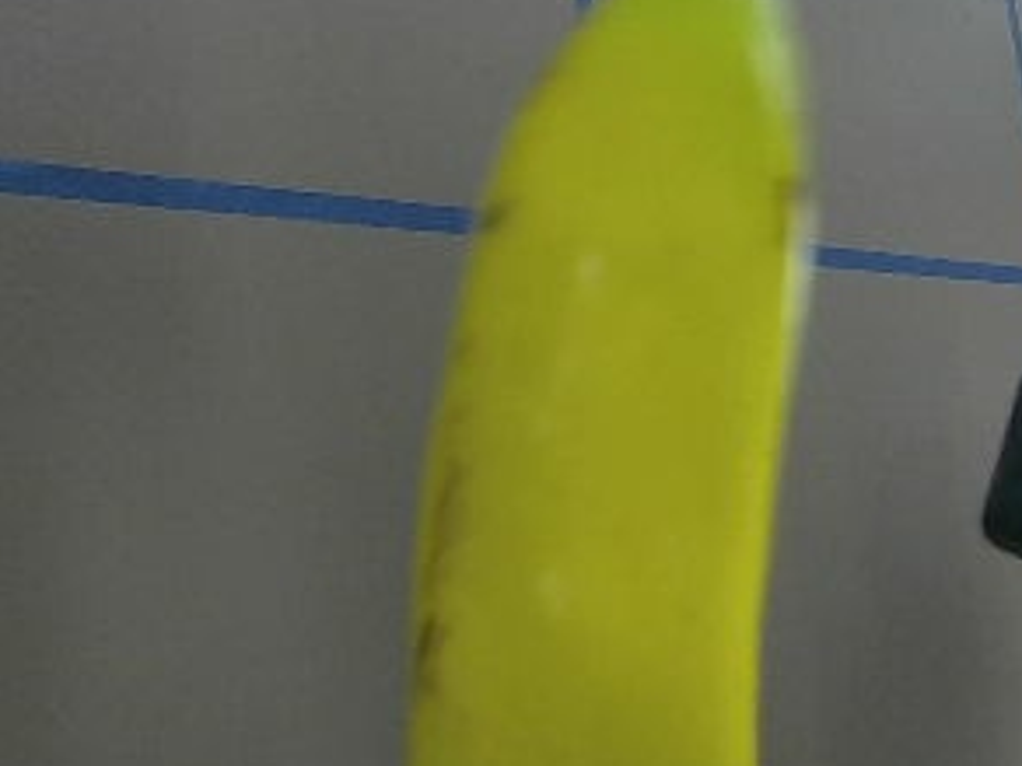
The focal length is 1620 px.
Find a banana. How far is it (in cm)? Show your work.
Pixel: (621, 362)
Opposite edges: (428, 458), (774, 477)
Apparent size = √((774 − 428)² + (477 − 458)²) = 347 px
Real size ≈ 3.2 cm
Distance = focal length × real size ÷ apparent size = 1620 × 3.2 ÷ 347 = 14.9 cm
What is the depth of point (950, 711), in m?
0.764
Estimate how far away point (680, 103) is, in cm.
15.7
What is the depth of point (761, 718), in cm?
66.1
